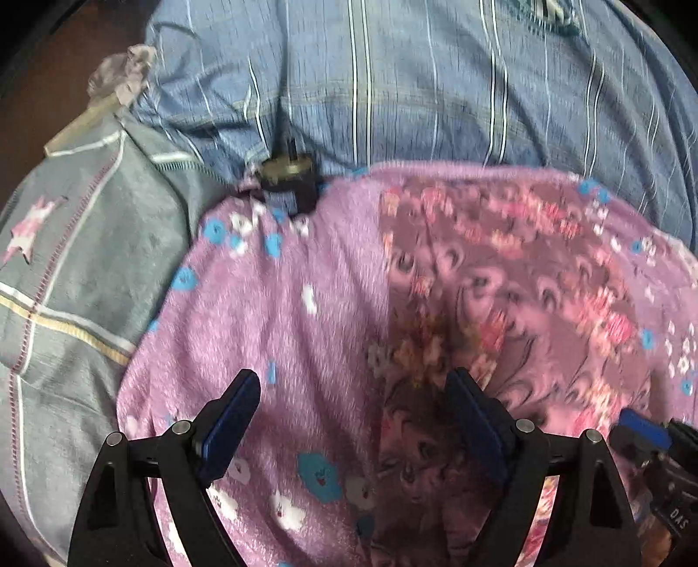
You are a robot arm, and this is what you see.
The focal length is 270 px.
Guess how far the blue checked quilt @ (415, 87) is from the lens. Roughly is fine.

224 mm

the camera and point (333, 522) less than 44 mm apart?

no

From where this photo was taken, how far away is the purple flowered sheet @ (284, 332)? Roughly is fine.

172 mm

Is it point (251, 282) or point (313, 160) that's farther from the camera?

point (313, 160)

